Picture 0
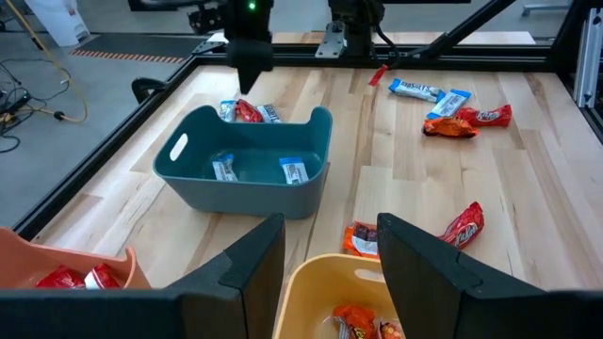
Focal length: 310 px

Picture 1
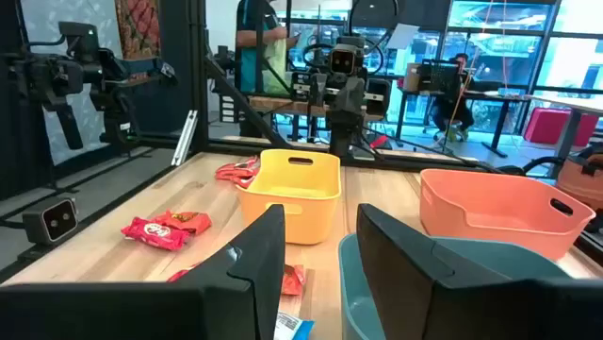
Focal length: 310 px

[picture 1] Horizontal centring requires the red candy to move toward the right.
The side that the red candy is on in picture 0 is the right.
